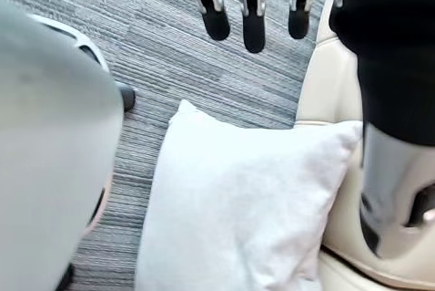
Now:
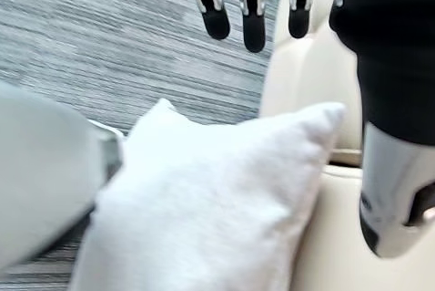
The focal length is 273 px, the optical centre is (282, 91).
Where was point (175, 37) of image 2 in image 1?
[210, 93]
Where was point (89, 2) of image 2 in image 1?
[141, 61]
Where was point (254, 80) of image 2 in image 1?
hidden
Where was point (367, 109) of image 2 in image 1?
on the gripper
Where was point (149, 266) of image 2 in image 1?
out of view
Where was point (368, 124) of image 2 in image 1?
on the gripper
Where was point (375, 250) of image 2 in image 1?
on the gripper
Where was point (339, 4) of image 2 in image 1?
on the gripper
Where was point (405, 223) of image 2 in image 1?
on the gripper
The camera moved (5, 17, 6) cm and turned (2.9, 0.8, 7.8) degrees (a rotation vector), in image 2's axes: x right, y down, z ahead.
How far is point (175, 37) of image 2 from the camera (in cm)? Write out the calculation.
In image 1: (210, 93)
Lens distortion: small
Corrected for the turn = (210, 93) rotated by (-2.9, -0.8, -7.8) degrees = (208, 117)
Shift in y = 117 − 37 = 80 px
Pixels from centre = 117 − 91 = 26 px
Depth = (focal length × move down − pixels from centre × move ahead) / shift = (273 × 17 − 26 × 6) / 80 = (4641 − 156) / 80 = 4485 / 80 = 56.1 cm
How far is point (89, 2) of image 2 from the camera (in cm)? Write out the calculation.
In image 1: (141, 61)
Lens distortion: small
Corrected for the turn = (141, 61) rotated by (-2.9, -0.8, -7.8) degrees = (135, 94)
Shift in y = 94 − 2 = 92 px
Pixels from centre = 94 − 91 = 3 px
Depth = (focal length × move down − pixels from centre × move ahead) / shift = (273 × 17 − 3 × 6) / 92 = (4641 − 18) / 92 = 4623 / 92 = 50.2 cm
